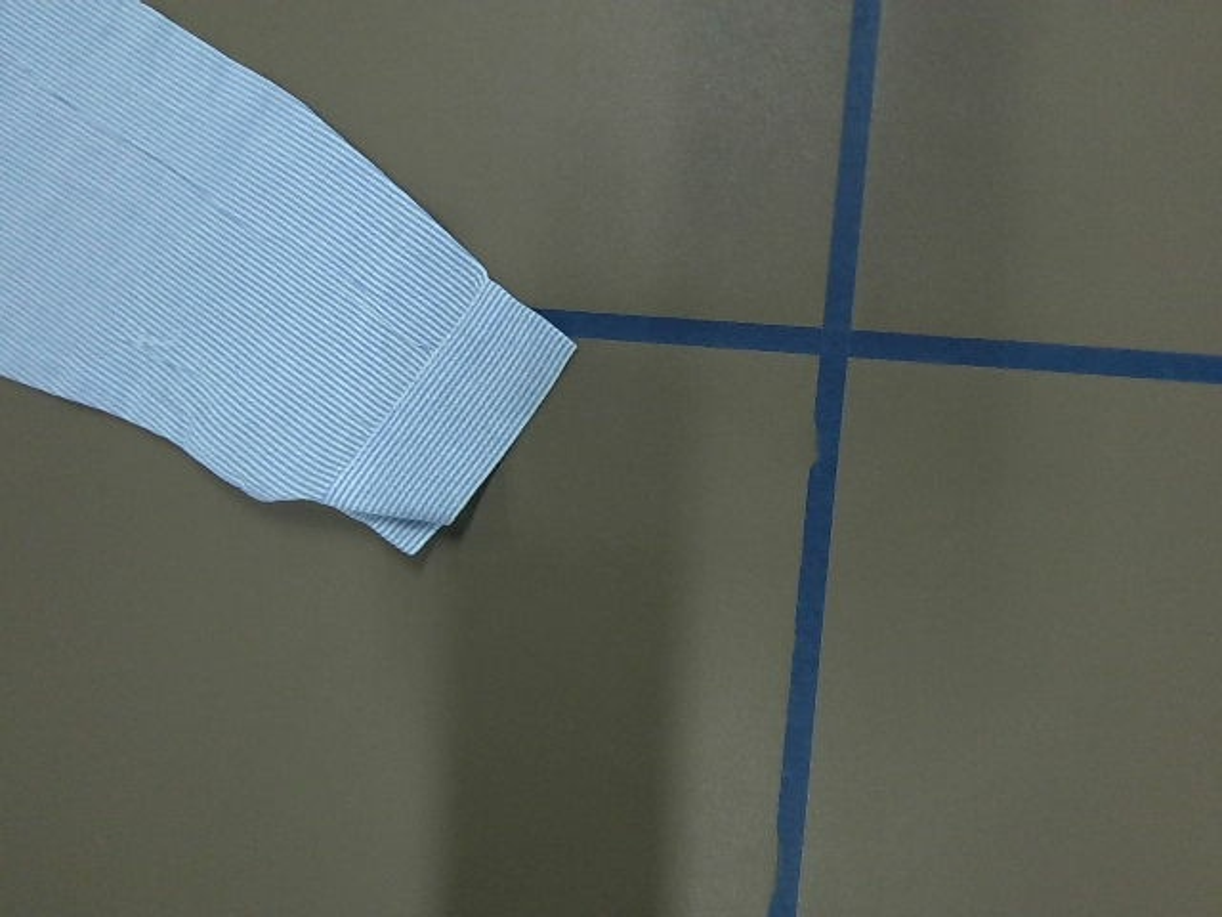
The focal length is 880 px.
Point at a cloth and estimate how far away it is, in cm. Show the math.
Pixel: (218, 277)
Edges: (134, 422), (320, 121)
Size in the image = √((320 − 134)² + (422 − 121)²) = 354 px
True size ≈ 14.2 cm
Distance from the camera = focal length × true size ÷ size in the image = 880 × 14.2 ÷ 354 = 35.3 cm
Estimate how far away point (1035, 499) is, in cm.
31.4
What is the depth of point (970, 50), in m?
0.322
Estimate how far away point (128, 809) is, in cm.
35.1
